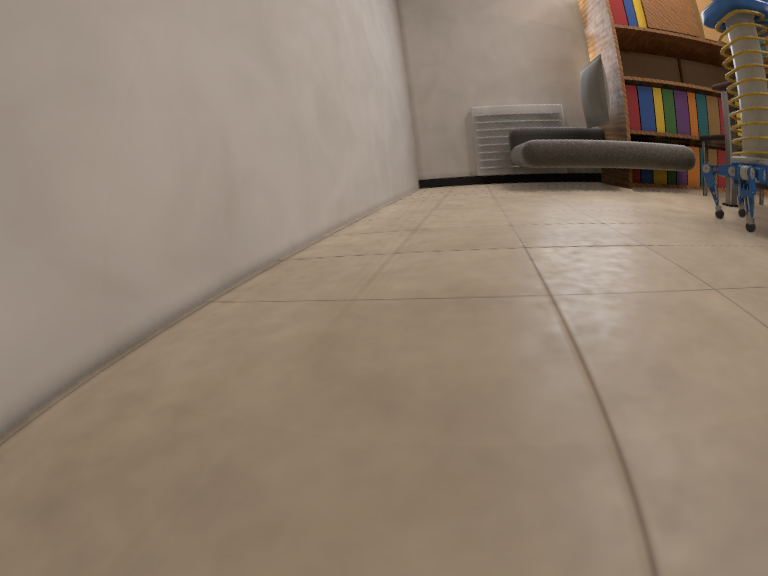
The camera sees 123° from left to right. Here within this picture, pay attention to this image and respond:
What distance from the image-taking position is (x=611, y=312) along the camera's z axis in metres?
0.478

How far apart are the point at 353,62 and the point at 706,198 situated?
2638 mm

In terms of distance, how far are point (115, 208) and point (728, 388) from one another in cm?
96.4

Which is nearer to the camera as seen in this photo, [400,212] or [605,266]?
[605,266]

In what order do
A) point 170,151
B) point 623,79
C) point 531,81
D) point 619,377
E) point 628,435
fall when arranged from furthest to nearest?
point 531,81 → point 623,79 → point 170,151 → point 619,377 → point 628,435

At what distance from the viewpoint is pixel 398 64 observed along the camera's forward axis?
121.99 inches

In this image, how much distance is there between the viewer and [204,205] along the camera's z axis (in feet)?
2.573

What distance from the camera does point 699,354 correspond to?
324 millimetres

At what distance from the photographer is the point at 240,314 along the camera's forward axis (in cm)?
66.8

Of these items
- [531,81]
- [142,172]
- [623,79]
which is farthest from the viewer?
[531,81]

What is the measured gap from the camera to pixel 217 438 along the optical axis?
320mm

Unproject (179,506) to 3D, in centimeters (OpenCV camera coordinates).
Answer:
(-17.4, 18.5, 23.0)

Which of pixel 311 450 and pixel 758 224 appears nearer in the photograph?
pixel 311 450

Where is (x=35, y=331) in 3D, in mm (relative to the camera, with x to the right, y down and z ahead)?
(-545, 68, 369)

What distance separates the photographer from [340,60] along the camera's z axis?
5.364 feet

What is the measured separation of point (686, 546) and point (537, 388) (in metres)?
0.227

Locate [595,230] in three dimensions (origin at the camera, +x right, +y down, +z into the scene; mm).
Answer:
(699, -190, 1033)

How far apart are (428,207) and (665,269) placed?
149.0cm

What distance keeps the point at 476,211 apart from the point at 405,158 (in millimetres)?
1768

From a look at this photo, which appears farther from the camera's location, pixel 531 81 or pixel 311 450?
pixel 531 81

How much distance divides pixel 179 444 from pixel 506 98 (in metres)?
4.017

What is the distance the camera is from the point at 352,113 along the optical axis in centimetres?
181.6

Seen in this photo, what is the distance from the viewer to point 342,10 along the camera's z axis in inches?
64.63
